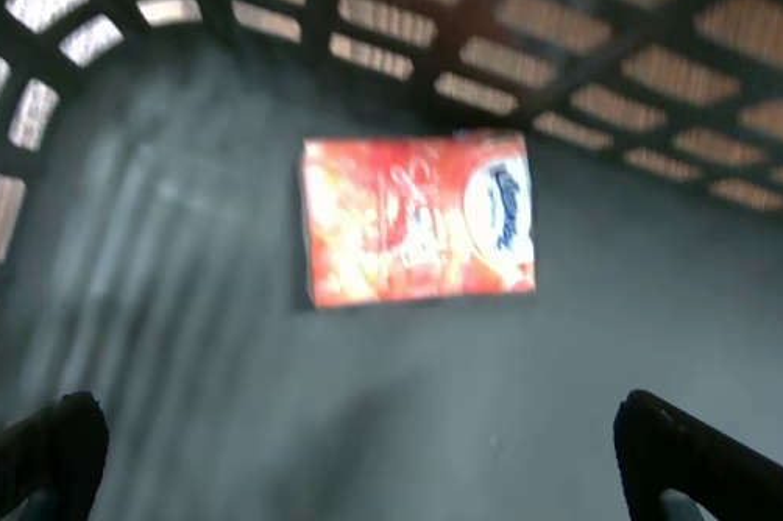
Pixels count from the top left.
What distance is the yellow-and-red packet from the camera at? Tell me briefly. Around 159 mm.
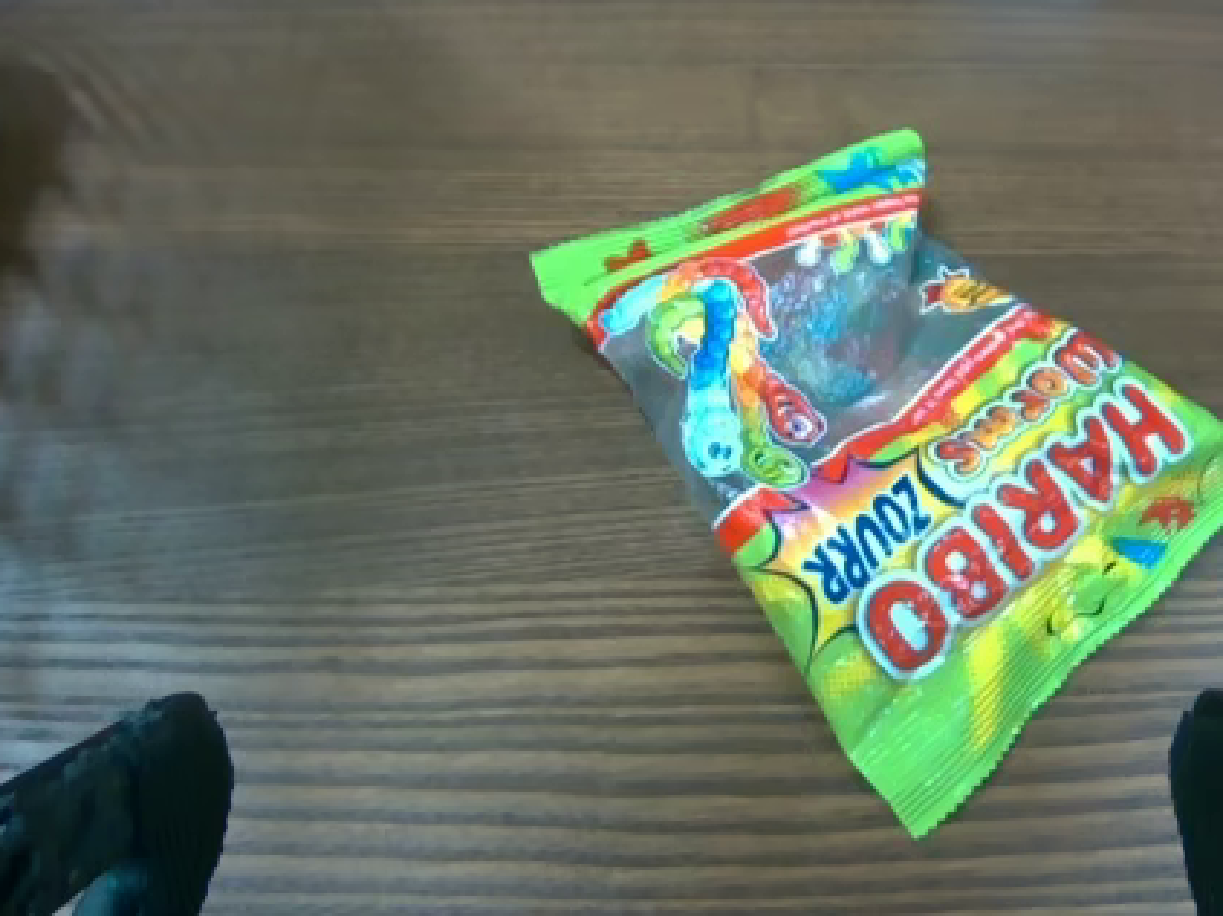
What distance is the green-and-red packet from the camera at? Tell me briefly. Around 241 mm.
